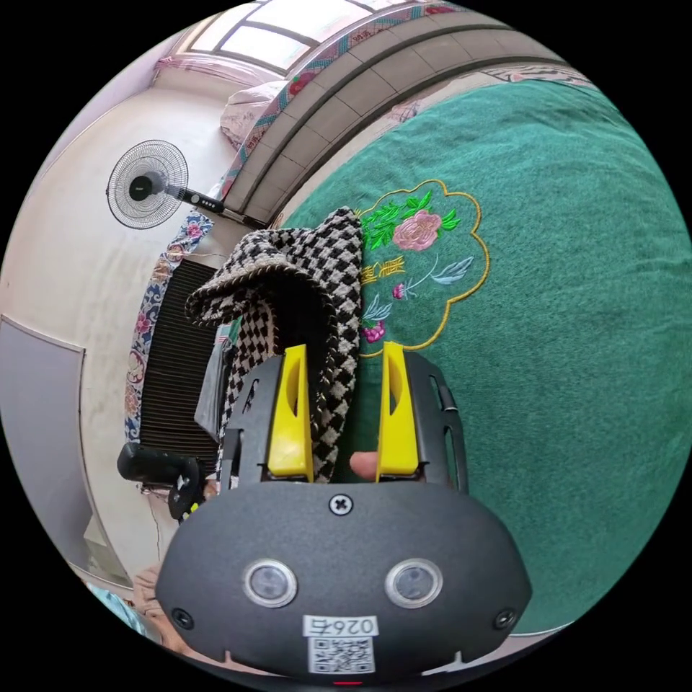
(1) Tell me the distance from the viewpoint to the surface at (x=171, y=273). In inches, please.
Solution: 35.5 inches
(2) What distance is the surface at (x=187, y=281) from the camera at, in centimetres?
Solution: 98.3 centimetres
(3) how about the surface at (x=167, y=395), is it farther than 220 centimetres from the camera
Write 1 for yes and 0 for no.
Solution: 0
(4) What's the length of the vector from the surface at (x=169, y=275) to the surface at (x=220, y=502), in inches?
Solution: 55.5 inches
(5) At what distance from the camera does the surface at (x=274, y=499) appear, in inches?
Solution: 1.8 inches
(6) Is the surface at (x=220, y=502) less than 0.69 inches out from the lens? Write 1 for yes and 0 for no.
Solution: 0
